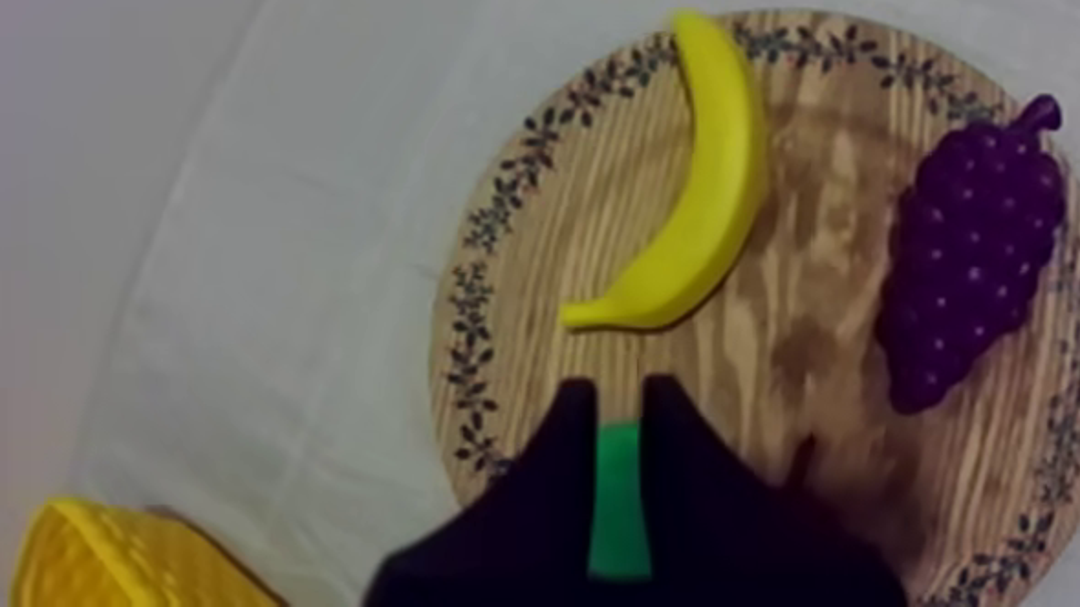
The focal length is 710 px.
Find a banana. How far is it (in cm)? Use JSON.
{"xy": [669, 278], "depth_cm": 30.2}
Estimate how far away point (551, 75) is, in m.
0.370
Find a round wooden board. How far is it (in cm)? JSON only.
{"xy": [960, 481], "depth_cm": 27.5}
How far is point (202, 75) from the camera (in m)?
0.435
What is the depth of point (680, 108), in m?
0.344
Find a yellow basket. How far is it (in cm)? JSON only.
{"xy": [110, 558], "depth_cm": 26.4}
